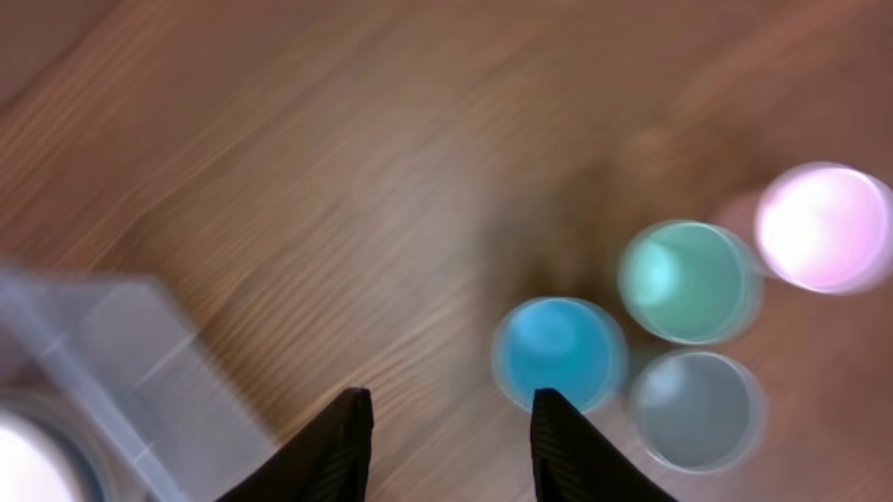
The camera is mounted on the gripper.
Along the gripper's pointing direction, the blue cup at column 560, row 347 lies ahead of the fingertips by 17.2 cm.
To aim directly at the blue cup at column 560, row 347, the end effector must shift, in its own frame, down.
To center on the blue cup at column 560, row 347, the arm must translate right.
